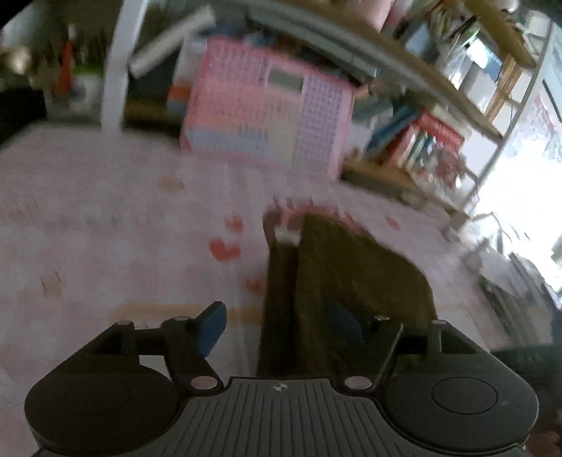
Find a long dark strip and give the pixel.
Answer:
(347,274)

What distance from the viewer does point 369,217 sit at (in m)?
0.467

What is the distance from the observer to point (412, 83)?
0.545 meters

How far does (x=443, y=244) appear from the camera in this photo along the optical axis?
0.535 metres

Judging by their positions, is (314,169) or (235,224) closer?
(235,224)

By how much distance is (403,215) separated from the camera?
55.3 cm

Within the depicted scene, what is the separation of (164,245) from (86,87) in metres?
0.430

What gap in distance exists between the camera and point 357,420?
4.6 centimetres

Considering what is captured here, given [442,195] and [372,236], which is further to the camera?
[442,195]

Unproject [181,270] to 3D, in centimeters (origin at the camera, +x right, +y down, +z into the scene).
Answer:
(-9.3, 2.6, 23.1)

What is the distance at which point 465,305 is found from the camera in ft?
1.239

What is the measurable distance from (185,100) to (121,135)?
5.19 inches

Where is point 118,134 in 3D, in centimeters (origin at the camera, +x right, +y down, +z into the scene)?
(-29.0, -19.3, 37.2)

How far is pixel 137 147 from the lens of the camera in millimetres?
362

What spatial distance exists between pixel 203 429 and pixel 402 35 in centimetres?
59.3

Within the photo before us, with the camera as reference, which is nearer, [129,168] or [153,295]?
[153,295]

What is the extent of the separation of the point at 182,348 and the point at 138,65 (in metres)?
0.441

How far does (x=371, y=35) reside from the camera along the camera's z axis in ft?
1.171
